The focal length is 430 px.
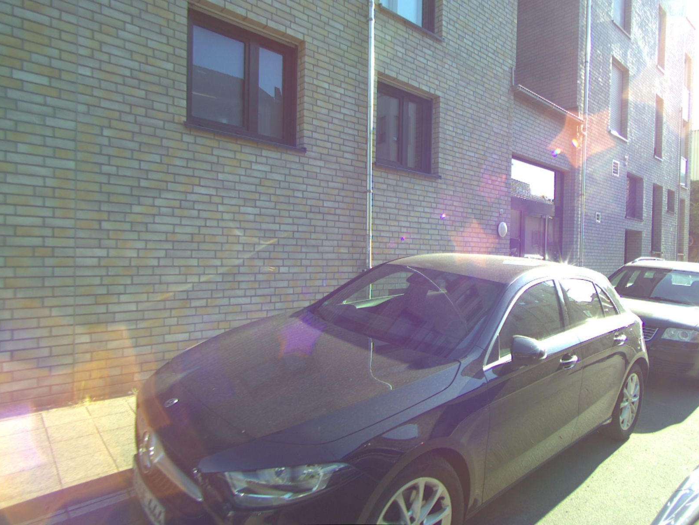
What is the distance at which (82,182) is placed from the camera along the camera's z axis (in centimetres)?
379

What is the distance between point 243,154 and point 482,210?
4.66 meters

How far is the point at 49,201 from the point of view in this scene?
366cm

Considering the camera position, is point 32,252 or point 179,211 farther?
point 179,211

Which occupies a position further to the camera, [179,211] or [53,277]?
[179,211]

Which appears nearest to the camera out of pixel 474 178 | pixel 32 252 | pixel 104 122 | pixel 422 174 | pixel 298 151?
pixel 32 252

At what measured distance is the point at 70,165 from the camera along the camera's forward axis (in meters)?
3.74

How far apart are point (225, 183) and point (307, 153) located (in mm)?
1156

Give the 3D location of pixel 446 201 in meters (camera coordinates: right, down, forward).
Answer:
(1.60, -0.96, 7.06)

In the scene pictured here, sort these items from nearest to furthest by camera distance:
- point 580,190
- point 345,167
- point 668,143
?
1. point 345,167
2. point 580,190
3. point 668,143

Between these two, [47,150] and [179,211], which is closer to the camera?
[47,150]

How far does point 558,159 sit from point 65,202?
9547mm

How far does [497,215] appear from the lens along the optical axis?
803cm

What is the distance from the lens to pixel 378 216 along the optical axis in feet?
19.8

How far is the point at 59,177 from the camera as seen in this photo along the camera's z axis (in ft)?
12.1

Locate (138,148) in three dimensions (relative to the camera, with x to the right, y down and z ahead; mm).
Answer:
(-1969, -1017, 4069)

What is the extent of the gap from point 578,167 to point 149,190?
9636 mm

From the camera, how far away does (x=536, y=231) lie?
12.8 m

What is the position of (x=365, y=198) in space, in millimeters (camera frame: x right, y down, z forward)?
(215, -841, 5902)

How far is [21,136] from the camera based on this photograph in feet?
11.5

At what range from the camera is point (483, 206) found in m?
7.71

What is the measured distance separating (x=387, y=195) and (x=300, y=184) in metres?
1.47

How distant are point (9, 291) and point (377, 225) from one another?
4.10 meters
